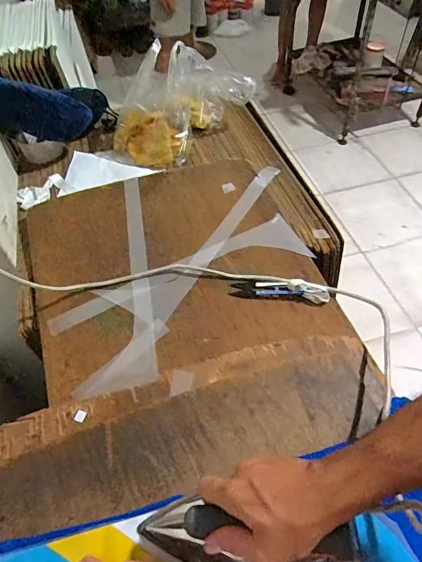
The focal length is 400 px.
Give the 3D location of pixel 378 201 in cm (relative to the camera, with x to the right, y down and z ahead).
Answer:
(81.7, -38.5, 193.9)

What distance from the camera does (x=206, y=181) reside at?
30.99 inches

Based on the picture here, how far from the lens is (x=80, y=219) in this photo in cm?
74.8

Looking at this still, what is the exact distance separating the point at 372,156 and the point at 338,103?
1.279ft

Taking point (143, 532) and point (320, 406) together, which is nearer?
point (143, 532)

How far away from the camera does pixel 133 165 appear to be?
0.856 m

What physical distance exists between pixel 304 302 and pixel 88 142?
639 mm

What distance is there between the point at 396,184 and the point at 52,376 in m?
1.952

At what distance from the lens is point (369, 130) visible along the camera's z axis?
226.5cm

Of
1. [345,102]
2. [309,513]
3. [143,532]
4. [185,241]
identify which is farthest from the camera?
[345,102]

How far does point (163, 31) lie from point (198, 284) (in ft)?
6.620

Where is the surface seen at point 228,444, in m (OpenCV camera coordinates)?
(0.022, 0.206, 0.504)

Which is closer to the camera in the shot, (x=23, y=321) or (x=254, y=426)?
(x=254, y=426)

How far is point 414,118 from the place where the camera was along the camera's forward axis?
2.294m

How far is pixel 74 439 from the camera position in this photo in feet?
1.706

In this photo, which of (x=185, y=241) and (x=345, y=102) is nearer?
(x=185, y=241)

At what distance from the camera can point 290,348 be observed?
0.577 m

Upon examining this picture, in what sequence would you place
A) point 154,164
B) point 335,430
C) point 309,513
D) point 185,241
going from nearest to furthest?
point 309,513
point 335,430
point 185,241
point 154,164

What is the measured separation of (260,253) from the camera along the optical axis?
0.689 meters

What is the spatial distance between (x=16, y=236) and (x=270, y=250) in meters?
0.464

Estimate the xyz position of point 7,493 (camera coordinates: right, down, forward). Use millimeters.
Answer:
(-249, 261, 489)

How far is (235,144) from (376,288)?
3.345 ft

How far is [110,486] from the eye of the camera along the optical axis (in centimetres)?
48.7
